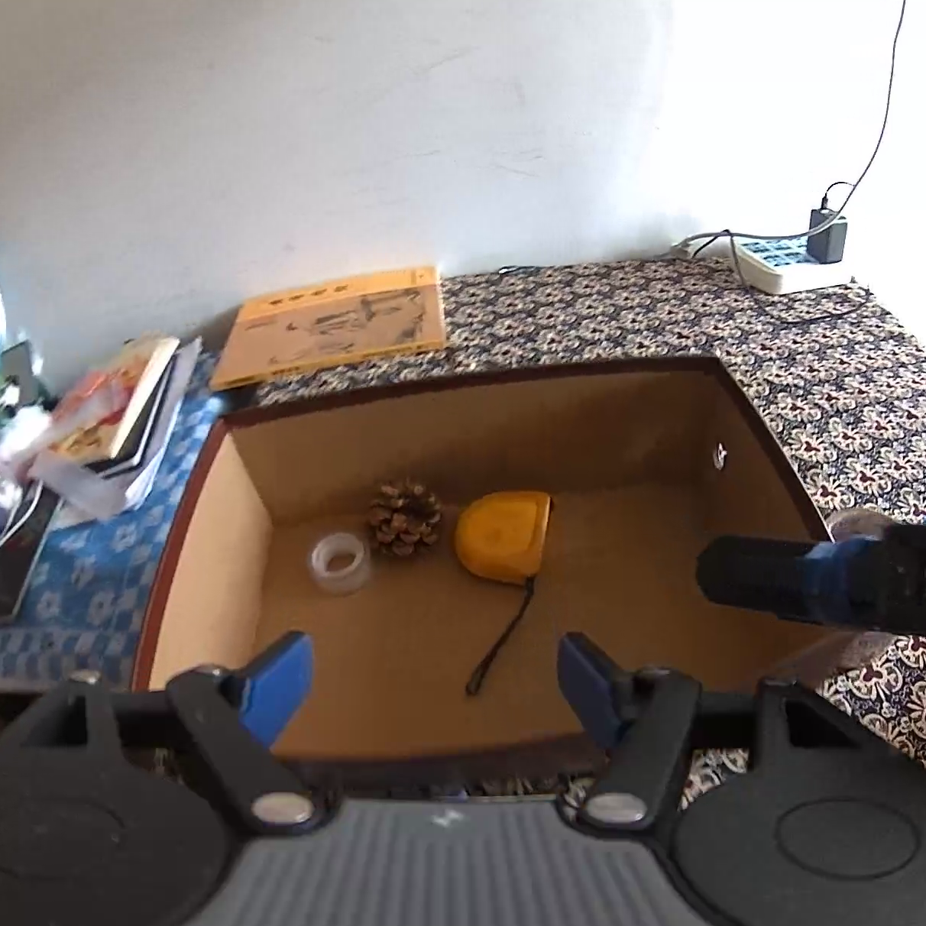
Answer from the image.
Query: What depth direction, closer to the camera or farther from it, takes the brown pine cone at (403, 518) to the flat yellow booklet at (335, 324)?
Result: Farther
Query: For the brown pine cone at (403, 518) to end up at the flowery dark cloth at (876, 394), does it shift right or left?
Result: Right
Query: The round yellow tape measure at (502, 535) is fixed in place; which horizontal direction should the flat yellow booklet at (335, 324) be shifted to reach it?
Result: Right
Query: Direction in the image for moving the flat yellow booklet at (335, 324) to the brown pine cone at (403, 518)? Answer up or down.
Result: Down
